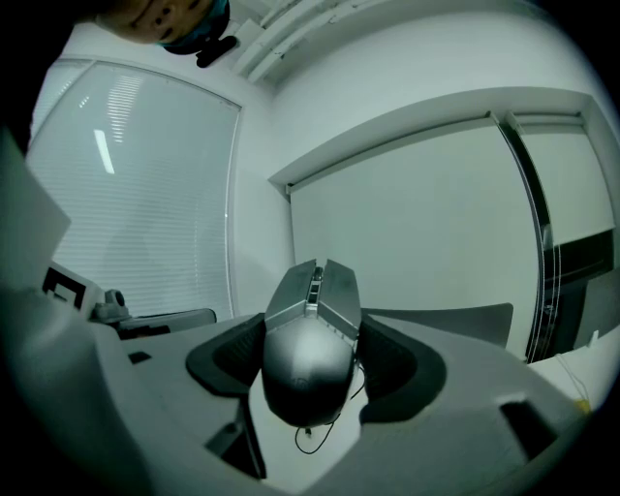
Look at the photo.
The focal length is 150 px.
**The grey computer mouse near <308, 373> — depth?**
Around 3.0 inches.

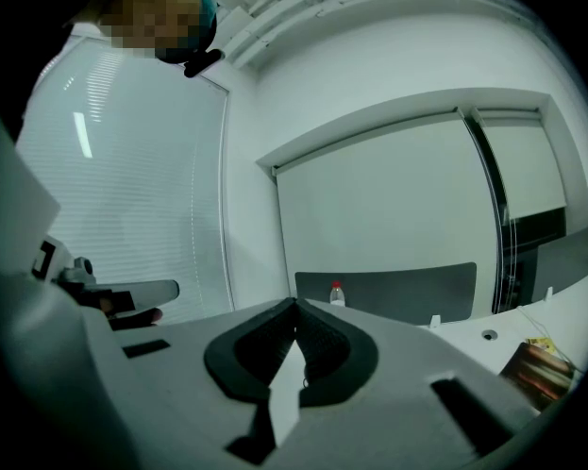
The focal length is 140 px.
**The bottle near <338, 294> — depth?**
Around 21.1 inches.

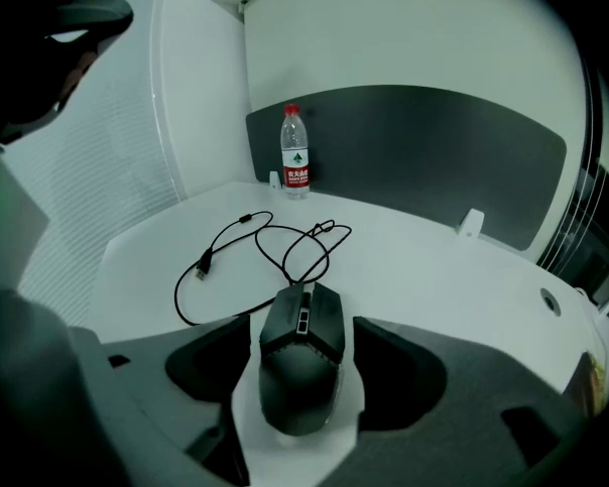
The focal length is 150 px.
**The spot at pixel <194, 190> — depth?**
Around 21.2 inches.

